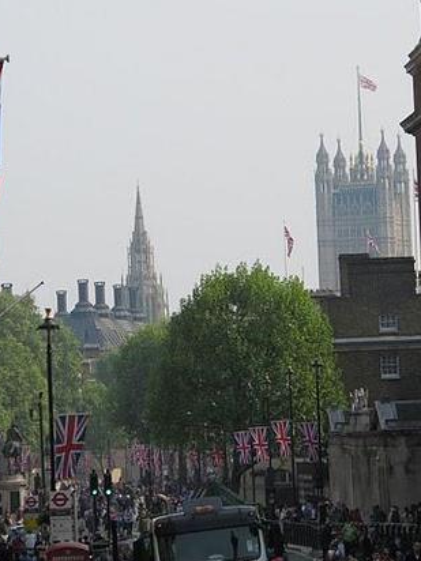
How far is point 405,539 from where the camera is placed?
229ft

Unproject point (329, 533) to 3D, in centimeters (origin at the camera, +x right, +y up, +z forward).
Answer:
(333, -710, 7495)

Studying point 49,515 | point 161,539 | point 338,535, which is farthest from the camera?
point 338,535

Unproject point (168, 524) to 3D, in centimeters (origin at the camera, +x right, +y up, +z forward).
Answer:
(-73, -423, 4615)

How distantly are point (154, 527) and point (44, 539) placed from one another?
2983cm

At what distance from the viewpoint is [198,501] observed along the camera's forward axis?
156ft

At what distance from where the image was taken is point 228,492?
56.2m

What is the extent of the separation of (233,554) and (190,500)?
2.88 meters

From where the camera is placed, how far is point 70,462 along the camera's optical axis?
65571 millimetres

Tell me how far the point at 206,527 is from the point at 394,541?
82.4 feet

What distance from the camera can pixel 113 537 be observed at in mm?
48834

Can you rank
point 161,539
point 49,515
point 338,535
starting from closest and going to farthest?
point 161,539 → point 49,515 → point 338,535

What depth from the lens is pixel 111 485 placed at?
5652cm

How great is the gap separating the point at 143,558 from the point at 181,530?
33.5 inches

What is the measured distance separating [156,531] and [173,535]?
31cm

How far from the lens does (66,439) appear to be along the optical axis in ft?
217

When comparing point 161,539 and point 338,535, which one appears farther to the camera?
point 338,535

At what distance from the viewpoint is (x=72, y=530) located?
192 ft

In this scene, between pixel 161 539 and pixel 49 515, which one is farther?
pixel 49 515

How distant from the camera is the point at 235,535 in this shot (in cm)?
4629

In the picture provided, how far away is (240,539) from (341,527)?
32586 millimetres

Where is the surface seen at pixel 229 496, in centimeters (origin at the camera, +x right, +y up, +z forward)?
(40, -456, 5626)
